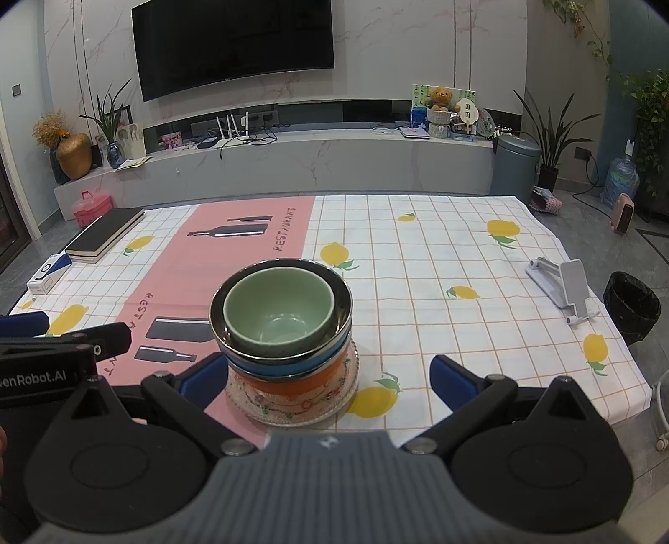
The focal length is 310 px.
How far is the shiny metal bowl at x=343, y=309 from the orange bowl at x=293, y=385?
approx 0.078 metres
I want to know how far the spot at pixel x=177, y=229 is from the camera.
It's roughly 0.638 metres from the lens.
Need to know the nearer one: the spot at pixel x=126, y=205 or the green bowl at x=278, y=311.
The green bowl at x=278, y=311, it seems.
Estimate depth: the orange bowl at x=293, y=385.
I'd say 0.257 metres.
What depth would a depth sensor at the camera report for the blue bowl at x=268, y=364?
Roughly 0.234 metres from the viewpoint.
How much farther into the scene does the spot at pixel x=353, y=128 lie than the spot at pixel x=436, y=303?
1.288 metres.
How far apart are the green bowl at x=278, y=311 and the blue bowl at x=268, y=364 in real space, point to point?
The distance is about 0.077 metres.
Estimate the camera's range to the shiny metal bowl at x=343, y=309.
The shiny metal bowl at x=343, y=309 sits about 0.267 metres away.
